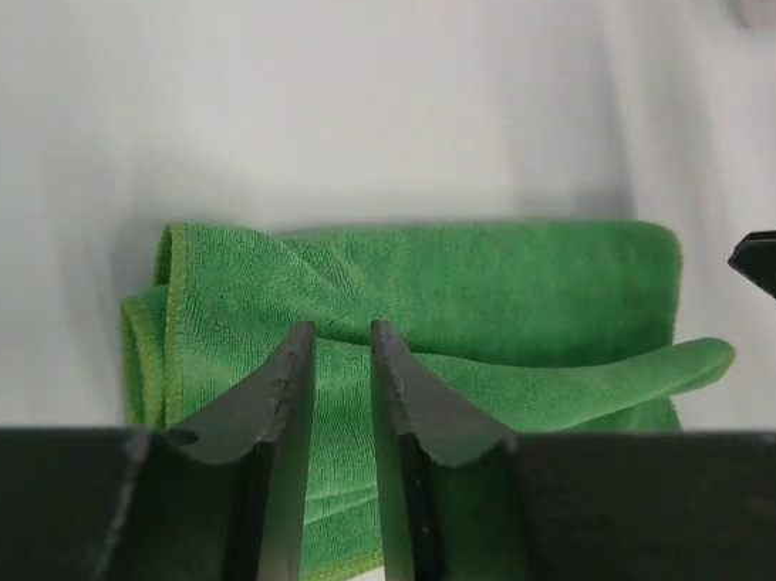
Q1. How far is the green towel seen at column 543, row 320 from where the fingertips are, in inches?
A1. 6.6 inches away.

